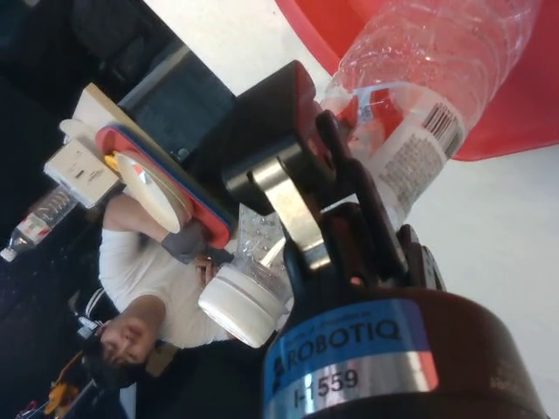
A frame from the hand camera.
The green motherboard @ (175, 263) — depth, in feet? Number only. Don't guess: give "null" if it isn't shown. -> null
Does the photo show a bottle? -> Yes
From this vantage point, how far off is the surface at (113, 156), in feet? Number only. -> 4.3
